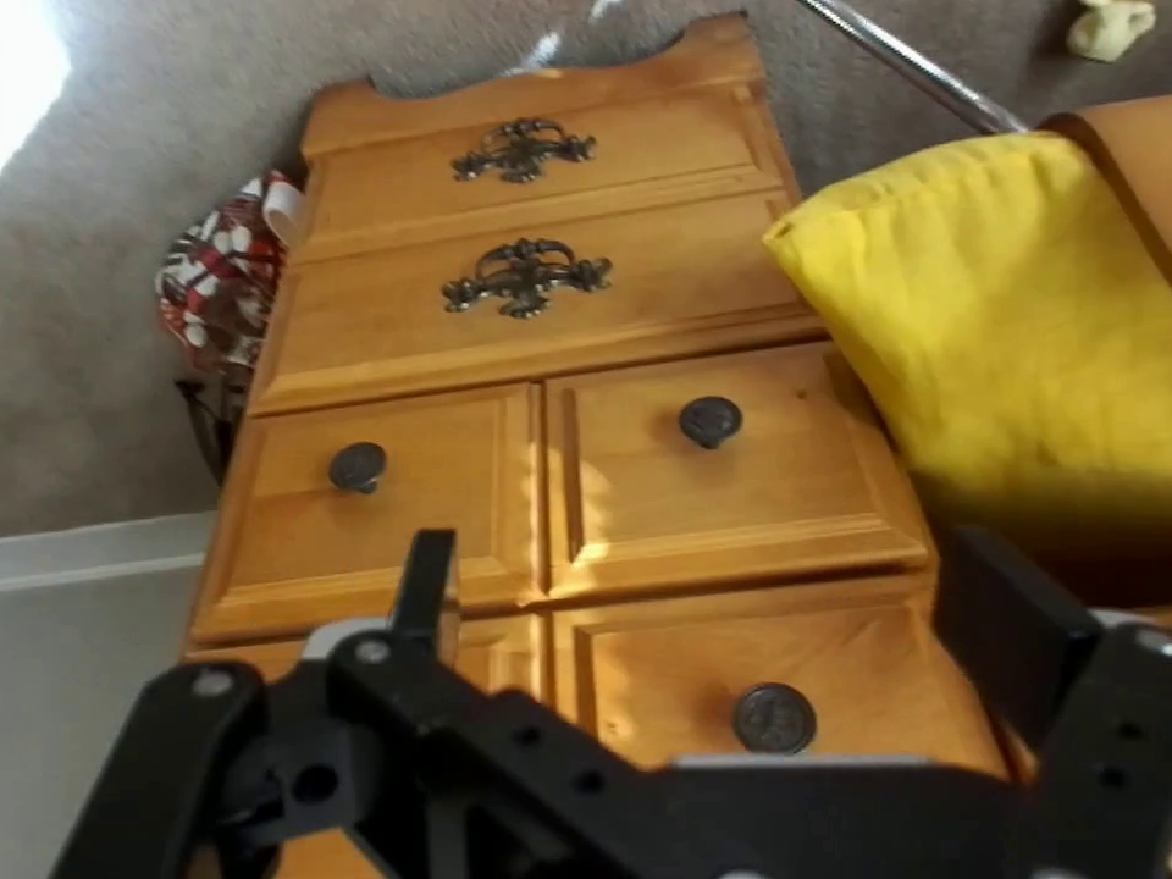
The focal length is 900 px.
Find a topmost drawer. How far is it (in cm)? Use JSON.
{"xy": [668, 111], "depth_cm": 67.6}
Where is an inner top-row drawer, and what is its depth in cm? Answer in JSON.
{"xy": [706, 468], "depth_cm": 44.7}
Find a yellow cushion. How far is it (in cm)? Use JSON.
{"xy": [1081, 437], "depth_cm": 41.0}
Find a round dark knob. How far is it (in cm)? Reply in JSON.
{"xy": [711, 416], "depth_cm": 44.3}
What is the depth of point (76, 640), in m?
1.172
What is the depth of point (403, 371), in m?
0.533
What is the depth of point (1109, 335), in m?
0.386
